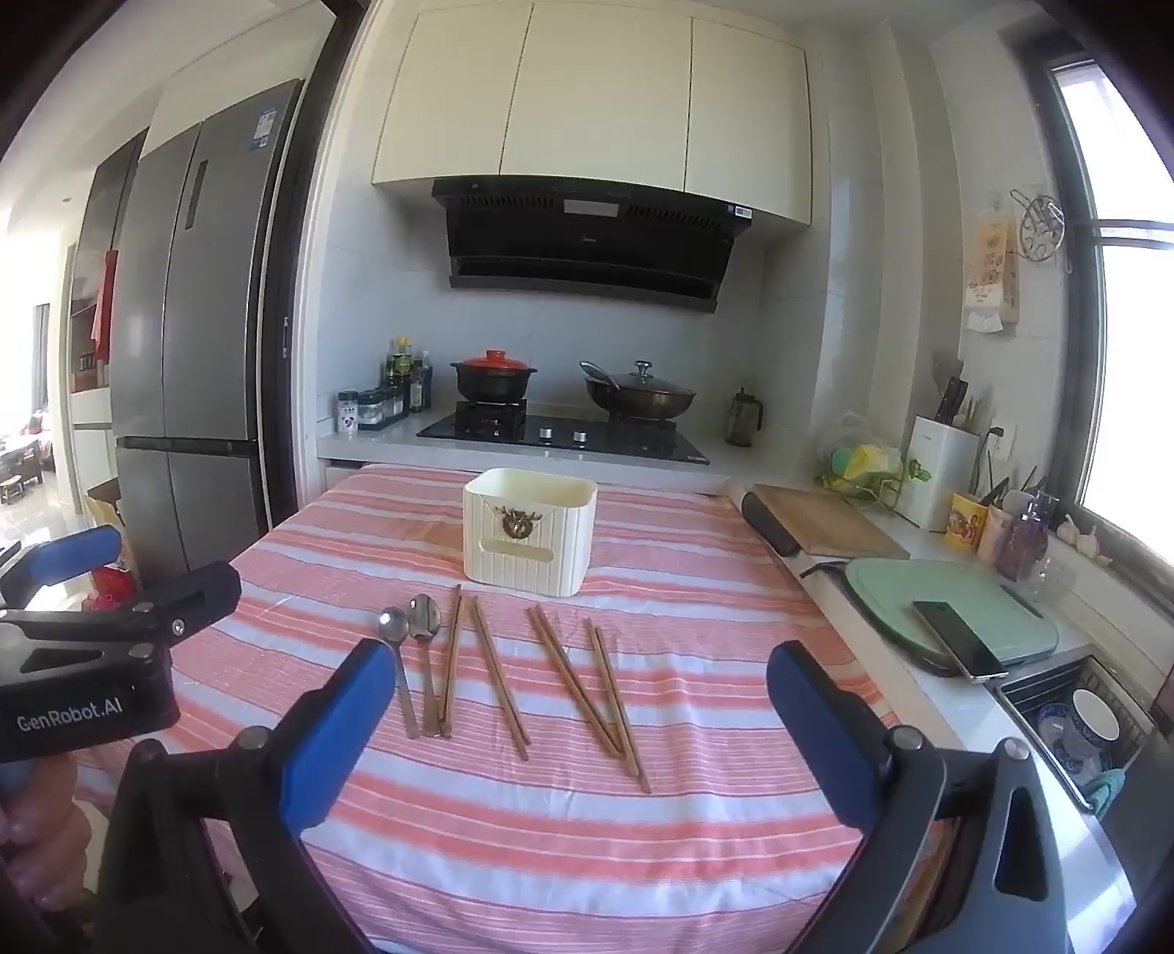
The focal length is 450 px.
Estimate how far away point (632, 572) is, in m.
0.654
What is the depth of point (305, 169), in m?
0.691
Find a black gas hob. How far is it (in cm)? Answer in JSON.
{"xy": [475, 422], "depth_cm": 122.8}
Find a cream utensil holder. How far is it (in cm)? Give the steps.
Pixel: (527, 525)
Edge pixels: (463, 522), (591, 541)
Size in the image = √((591 - 463)² + (541 - 522)²) = 129 px
Actual size ≈ 16.6 cm
Distance = focal length × actual size / size in the image = 450 × 16.6 / 129 = 57.9 cm
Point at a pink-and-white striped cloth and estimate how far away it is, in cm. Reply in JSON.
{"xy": [454, 842], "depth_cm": 23.9}
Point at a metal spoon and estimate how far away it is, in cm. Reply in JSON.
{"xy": [393, 621], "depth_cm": 45.3}
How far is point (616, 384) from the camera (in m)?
1.126
